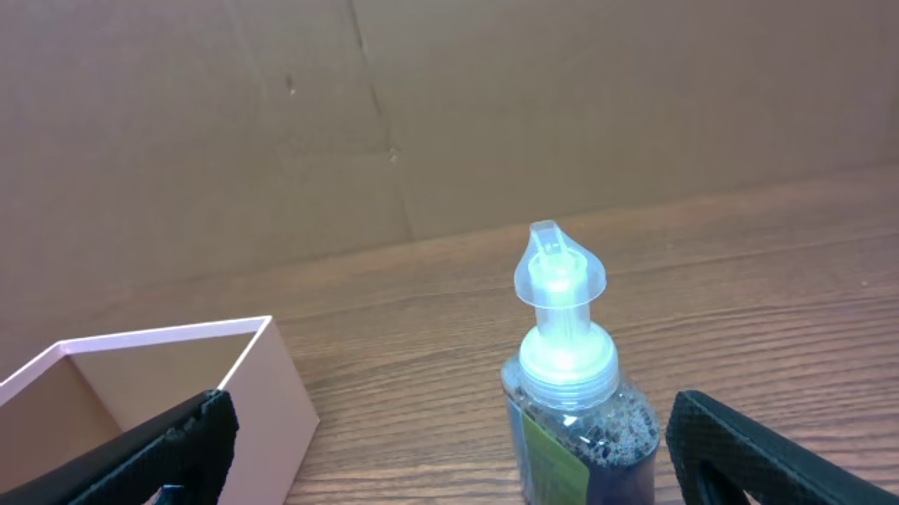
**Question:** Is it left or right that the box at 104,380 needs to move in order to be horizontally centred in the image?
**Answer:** right

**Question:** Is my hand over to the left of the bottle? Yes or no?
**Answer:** yes

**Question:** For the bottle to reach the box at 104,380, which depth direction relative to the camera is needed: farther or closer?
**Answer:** farther

